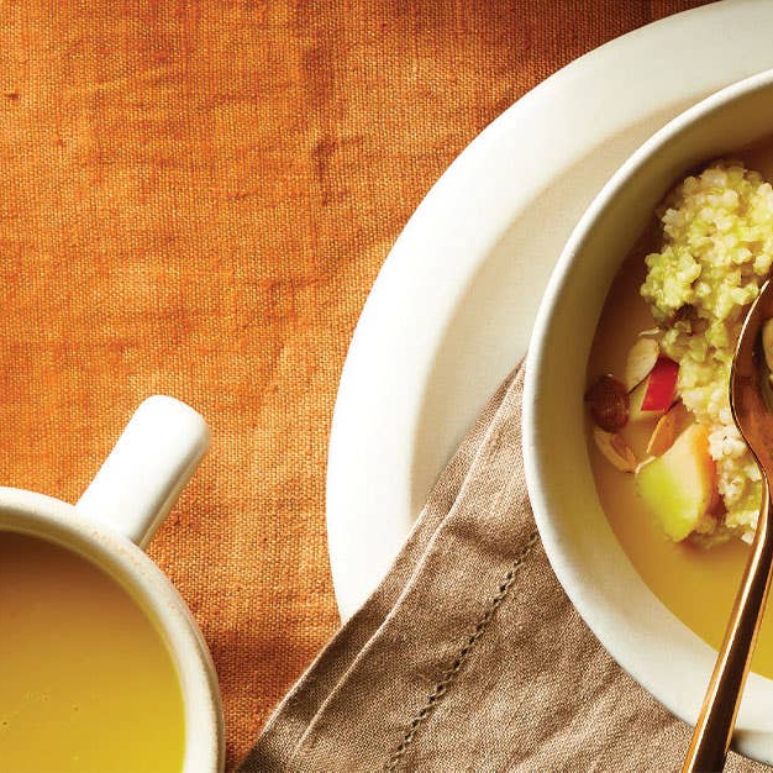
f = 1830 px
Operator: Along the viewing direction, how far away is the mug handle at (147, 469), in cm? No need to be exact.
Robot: 38 cm.
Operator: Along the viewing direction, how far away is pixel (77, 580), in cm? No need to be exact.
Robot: 40 cm.
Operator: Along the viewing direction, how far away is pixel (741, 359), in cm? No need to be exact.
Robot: 36 cm.
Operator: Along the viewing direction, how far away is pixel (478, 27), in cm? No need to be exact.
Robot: 44 cm.
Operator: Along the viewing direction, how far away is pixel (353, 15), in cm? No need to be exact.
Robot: 44 cm.
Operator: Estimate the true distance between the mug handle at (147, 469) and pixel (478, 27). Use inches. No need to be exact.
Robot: 5 in.
